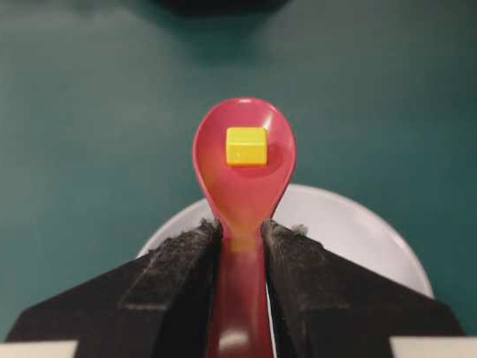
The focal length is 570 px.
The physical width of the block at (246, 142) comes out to 1.4 centimetres.
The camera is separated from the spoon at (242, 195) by 18.1 centimetres.
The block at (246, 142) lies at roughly 19.3 centimetres from the camera.
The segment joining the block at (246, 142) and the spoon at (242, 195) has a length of 2.2 centimetres.
